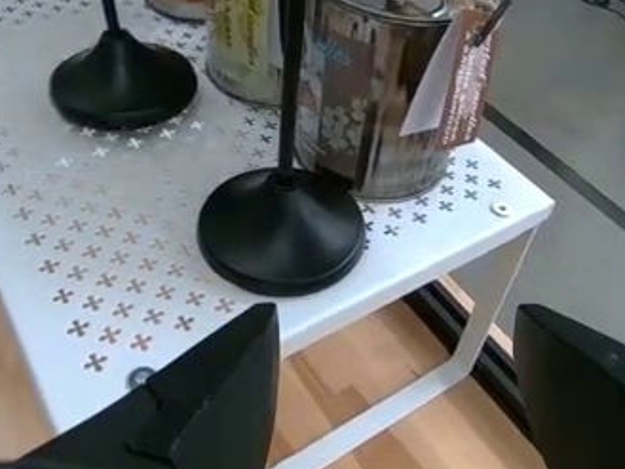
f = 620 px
Along the camera's viewing axis, pixel (19, 232) is 24.8 centimetres out.
The z-distance from the camera to pixel (71, 122) is 29.7 centimetres.
Measured from the camera, pixel (272, 316) is 10.0 centimetres away.
The camera is separated from pixel (244, 31) by 27.9 centimetres.
The straight-line distance between pixel (272, 316) and pixel (19, 232) is 18.3 centimetres.
In this image, the depth of pixel (200, 390) is roughly 7.3 centimetres.
